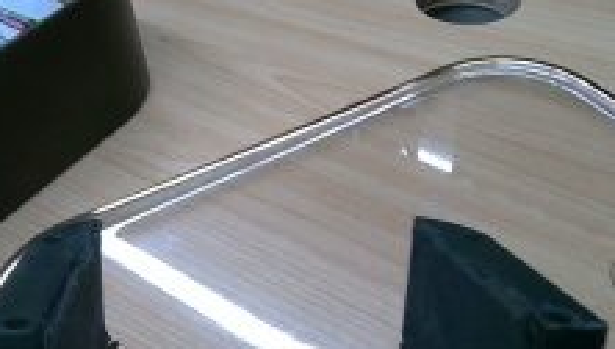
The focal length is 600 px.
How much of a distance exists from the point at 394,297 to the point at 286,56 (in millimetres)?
145

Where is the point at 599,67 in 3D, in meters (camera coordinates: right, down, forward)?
(0.123, -0.045, 0.286)

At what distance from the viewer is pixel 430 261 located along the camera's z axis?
9.8 centimetres

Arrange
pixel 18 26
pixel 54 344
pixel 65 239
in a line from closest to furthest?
pixel 54 344 → pixel 65 239 → pixel 18 26

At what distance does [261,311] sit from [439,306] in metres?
0.110

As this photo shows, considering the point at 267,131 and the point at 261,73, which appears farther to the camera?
the point at 261,73

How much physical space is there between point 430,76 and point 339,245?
0.103 metres

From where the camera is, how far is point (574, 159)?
24.6 centimetres

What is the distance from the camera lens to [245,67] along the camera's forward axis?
0.973 feet

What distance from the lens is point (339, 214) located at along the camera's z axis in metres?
0.227

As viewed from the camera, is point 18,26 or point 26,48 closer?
point 26,48

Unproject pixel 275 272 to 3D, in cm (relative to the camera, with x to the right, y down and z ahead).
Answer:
(-1.1, 3.4, 20.8)

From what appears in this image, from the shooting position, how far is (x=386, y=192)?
0.235m

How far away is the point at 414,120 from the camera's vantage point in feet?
0.866

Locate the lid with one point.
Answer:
[452, 164]

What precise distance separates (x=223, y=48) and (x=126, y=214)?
4.59 inches

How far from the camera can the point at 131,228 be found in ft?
0.733

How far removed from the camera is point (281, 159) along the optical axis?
9.83 inches
